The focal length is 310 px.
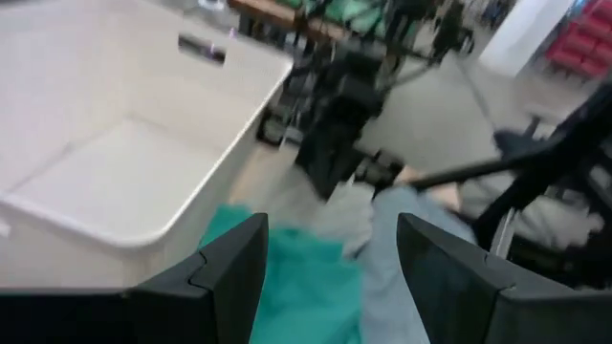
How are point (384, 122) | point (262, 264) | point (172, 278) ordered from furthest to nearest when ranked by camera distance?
point (384, 122)
point (262, 264)
point (172, 278)

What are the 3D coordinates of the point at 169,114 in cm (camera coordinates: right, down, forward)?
(-24.8, -10.9, 55.3)

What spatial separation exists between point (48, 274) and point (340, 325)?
0.283m

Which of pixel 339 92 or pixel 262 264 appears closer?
pixel 262 264

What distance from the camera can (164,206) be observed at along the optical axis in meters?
0.454

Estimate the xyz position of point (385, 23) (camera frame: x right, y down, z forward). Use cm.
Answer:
(41.7, -81.4, 165.2)

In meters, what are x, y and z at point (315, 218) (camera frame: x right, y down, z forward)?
(0.010, 0.061, 0.439)

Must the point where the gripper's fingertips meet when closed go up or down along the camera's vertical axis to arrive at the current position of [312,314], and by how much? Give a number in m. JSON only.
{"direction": "down", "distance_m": 0.141}

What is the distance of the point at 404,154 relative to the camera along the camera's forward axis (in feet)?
8.080

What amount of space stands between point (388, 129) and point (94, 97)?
2.446 m

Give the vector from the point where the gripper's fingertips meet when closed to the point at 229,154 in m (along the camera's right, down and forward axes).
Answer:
(-0.081, -0.038, 0.171)

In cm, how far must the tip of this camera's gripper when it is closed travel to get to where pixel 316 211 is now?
33.7

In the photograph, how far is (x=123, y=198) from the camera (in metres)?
0.442

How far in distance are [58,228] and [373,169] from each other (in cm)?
32.0

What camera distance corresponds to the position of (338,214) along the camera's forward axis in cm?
45.9

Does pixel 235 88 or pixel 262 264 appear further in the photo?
pixel 235 88

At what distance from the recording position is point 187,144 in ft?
1.838

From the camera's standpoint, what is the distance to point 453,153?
2726 mm

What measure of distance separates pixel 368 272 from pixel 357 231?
61 mm

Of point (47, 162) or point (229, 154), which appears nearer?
point (229, 154)

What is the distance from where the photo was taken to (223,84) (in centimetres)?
50.4

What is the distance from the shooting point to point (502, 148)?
2.046 meters

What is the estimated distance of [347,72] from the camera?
387 mm

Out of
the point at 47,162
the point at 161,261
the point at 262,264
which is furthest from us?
the point at 47,162

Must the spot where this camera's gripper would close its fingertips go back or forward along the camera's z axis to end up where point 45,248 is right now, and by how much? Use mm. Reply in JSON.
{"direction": "forward", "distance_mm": 109}

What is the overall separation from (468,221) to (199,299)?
669mm

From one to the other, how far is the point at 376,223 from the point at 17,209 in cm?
41.4
